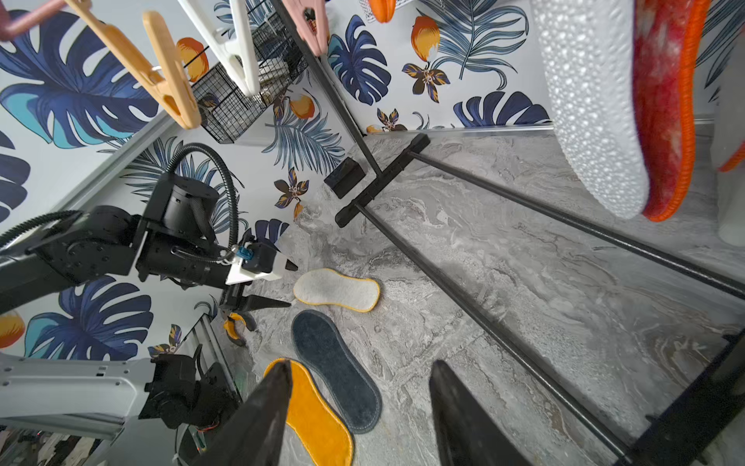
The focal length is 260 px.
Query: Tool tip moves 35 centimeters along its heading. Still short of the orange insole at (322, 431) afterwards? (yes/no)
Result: No.
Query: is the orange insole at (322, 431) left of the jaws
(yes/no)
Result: Yes.
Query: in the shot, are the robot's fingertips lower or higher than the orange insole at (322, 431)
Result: Higher.
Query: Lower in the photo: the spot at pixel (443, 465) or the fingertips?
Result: The spot at pixel (443, 465).
